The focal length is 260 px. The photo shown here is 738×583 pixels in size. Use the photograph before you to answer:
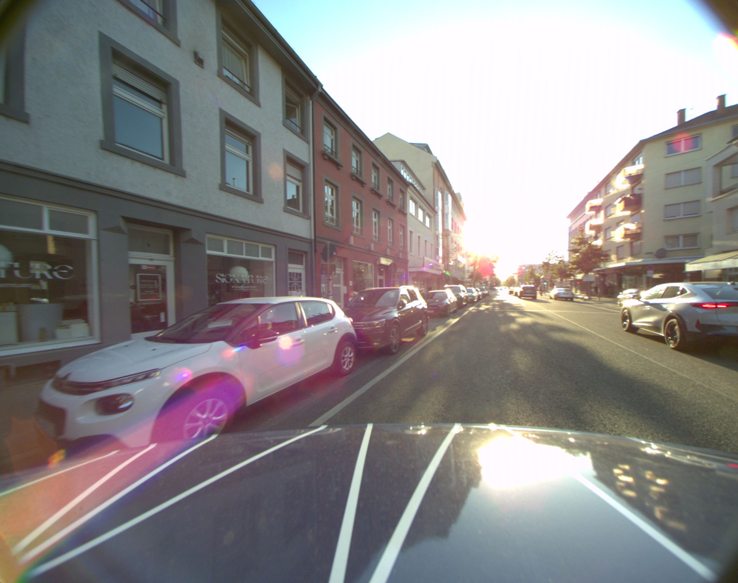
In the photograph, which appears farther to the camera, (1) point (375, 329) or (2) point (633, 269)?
(2) point (633, 269)

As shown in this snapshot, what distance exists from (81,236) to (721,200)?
31784mm

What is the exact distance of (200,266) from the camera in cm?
661

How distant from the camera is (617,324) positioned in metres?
10.9

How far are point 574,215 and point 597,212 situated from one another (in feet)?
47.2

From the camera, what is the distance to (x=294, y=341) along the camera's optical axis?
145 inches

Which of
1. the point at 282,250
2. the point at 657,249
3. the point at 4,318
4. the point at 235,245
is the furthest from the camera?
the point at 657,249

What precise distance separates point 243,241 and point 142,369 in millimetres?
5879

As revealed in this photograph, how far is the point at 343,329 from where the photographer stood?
4691 millimetres

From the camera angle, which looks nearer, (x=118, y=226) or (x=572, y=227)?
(x=118, y=226)

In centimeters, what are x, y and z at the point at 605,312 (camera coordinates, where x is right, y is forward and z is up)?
(1416, 1559, -112)

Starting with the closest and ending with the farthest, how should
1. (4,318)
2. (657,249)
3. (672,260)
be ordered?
(4,318)
(672,260)
(657,249)

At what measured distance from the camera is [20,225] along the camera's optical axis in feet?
13.8

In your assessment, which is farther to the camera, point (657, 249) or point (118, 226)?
point (657, 249)

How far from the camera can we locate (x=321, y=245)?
1092 cm

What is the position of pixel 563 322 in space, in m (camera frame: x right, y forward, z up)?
(8.51, 11.41, -1.23)

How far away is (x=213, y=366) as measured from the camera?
8.65 feet

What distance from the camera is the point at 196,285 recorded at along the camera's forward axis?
6.58 metres

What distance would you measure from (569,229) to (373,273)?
193 feet

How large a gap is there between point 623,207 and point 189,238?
3911 cm

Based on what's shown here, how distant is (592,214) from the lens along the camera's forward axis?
4161cm

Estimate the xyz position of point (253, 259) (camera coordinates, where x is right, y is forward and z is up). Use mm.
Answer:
(-4047, 8991, 1221)

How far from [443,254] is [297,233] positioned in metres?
27.0
